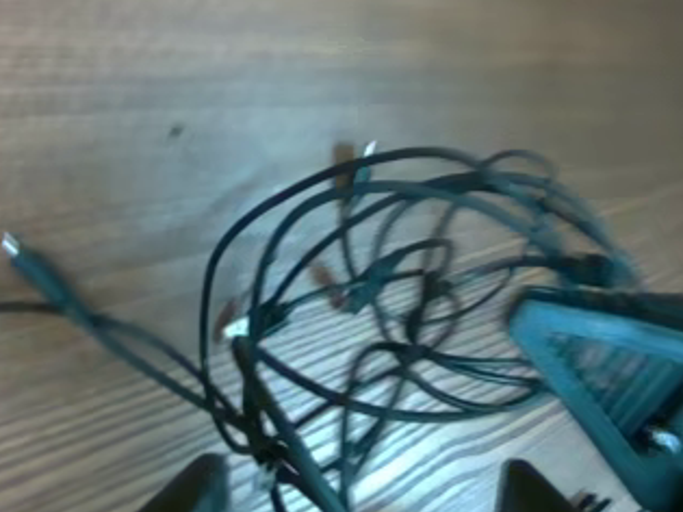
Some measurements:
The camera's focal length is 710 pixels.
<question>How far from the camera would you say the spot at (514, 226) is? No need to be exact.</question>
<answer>around 48 centimetres</answer>
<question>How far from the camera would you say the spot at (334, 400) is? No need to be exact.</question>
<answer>around 37 centimetres</answer>
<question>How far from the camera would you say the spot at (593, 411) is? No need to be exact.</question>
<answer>around 23 centimetres</answer>
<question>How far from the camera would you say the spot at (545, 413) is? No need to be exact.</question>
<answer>around 51 centimetres</answer>
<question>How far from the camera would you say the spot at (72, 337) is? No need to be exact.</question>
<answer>around 28 centimetres</answer>
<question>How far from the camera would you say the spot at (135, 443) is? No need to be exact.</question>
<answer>around 30 centimetres</answer>
